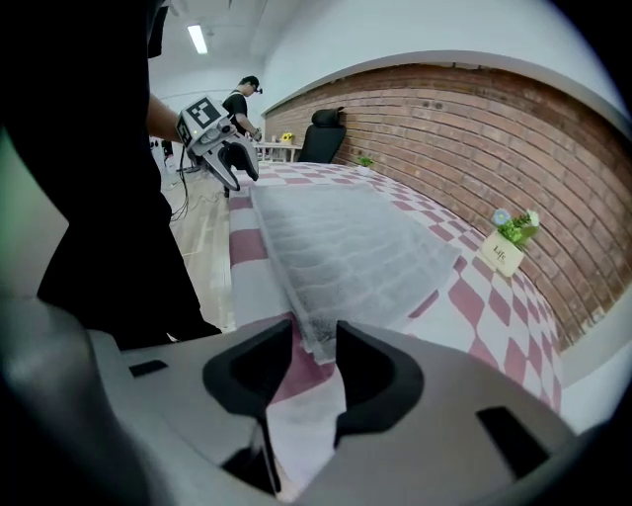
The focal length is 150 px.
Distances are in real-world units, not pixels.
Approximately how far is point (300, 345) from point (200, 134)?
13.59 inches

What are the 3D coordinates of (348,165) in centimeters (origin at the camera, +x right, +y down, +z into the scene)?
(24.0, -66.5, 106.5)

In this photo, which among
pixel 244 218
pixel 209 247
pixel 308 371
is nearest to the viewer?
pixel 308 371

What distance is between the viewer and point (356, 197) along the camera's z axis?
39.8 centimetres

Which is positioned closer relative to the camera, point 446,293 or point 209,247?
point 446,293

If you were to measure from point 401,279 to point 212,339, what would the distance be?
0.673ft

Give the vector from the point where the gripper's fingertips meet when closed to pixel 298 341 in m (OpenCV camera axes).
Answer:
(-0.008, 0.022, 0.005)

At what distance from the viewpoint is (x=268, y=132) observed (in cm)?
296.3

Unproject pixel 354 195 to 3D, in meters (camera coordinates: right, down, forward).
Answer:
(0.104, -0.157, 0.404)

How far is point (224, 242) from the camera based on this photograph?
4.108 ft

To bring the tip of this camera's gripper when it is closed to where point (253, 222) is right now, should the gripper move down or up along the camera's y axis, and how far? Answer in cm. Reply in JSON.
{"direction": "up", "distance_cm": 9.8}

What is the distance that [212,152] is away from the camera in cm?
22.3

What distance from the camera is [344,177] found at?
1.874ft

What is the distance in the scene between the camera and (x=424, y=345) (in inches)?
2.32

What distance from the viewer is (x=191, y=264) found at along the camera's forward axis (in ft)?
3.288

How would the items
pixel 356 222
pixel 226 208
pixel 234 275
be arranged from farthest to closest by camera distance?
pixel 226 208 → pixel 356 222 → pixel 234 275

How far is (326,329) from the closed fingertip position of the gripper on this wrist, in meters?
0.027

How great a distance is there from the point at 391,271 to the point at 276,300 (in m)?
0.152

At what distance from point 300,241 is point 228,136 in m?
0.270

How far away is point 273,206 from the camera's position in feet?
0.936

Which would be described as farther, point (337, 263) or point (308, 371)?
point (337, 263)

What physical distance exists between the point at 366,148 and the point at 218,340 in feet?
3.765

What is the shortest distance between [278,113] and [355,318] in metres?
3.383

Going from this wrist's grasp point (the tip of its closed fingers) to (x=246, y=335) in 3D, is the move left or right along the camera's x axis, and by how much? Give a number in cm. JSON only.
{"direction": "left", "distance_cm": 3.4}

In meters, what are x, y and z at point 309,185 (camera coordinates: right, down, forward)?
(-0.023, -0.190, 0.414)

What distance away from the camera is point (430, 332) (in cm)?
12.5

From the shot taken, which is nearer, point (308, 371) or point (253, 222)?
point (308, 371)
